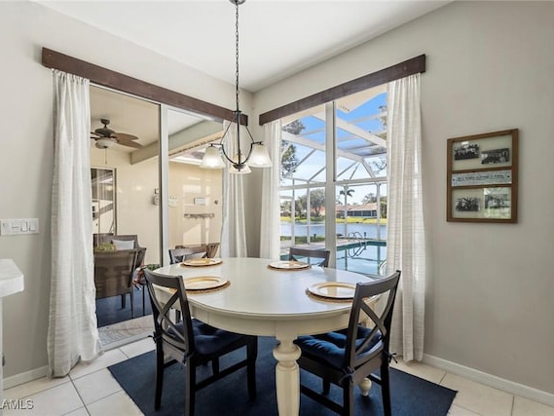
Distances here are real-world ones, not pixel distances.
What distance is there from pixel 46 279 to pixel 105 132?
4.62 ft

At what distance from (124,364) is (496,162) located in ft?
11.0

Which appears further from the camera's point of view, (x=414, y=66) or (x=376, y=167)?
(x=376, y=167)

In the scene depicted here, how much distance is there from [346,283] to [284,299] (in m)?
0.51

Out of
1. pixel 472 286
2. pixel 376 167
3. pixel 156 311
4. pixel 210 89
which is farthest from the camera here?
pixel 210 89

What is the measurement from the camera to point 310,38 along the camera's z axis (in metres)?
2.71

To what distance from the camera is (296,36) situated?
2671mm

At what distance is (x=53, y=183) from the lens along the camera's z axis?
2.25 meters

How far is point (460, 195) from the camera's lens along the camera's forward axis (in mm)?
2179

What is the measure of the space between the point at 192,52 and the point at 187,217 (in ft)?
6.15

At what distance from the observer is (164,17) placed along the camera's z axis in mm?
2381

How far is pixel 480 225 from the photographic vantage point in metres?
2.10

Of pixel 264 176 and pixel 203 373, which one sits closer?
pixel 203 373

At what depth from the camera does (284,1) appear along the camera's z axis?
87.0 inches

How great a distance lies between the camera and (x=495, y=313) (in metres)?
2.02

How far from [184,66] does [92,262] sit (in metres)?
2.29

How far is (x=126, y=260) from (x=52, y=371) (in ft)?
3.33

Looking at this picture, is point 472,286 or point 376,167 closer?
point 472,286

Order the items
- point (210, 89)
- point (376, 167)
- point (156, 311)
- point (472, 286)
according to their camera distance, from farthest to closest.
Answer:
point (210, 89), point (376, 167), point (472, 286), point (156, 311)

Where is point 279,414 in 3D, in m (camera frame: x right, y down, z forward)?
(0.02, 1.07, 1.44)

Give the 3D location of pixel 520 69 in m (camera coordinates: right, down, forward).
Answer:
(1.69, -0.96, 1.92)

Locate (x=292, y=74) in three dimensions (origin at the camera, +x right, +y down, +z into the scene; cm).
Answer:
(19, -164, 341)

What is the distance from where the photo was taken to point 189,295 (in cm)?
163
